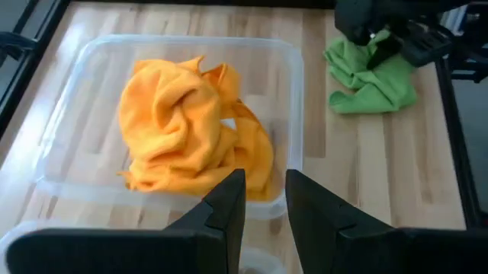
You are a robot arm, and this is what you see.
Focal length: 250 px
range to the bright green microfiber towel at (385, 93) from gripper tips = 0.343 m.
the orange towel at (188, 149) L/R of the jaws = Left.
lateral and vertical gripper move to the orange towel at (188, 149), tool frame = Left 0.064 m, then down 0.032 m.
